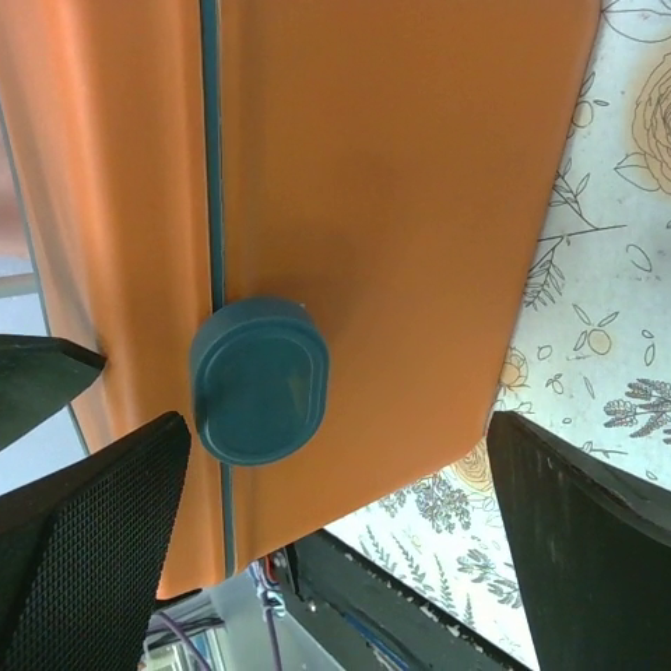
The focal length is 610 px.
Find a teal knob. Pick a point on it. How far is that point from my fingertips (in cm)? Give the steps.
Where the fingertips would meet: at (339, 417), depth ≈ 14.9 cm
Teal knob: at (260, 350), depth ≈ 14.7 cm
Ahead = object depth - fingertip depth = 14.7 - 14.9 = -0.2 cm
Right of the fingertips ≈ -1.9 cm
Down from the fingertips ≈ -1.6 cm
Straight-line distance = √(ahead² + right² + down²) = √((-0.2)² + (-1.9)² + (-1.6)²) = 2.5 cm
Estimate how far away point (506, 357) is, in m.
0.25
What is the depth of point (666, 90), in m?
0.17
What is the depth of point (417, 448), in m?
0.24
